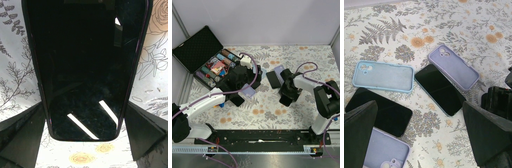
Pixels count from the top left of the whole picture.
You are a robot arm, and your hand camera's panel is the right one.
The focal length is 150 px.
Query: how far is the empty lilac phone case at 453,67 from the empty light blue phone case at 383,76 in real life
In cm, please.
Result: ~20 cm
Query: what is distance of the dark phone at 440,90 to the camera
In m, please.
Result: ~0.40 m
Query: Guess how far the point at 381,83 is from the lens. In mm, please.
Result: ~379 mm
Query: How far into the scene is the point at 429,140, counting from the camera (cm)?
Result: ~35 cm
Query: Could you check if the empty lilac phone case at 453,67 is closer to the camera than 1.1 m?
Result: yes
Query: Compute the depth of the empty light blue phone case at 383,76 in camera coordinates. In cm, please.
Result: ~39 cm
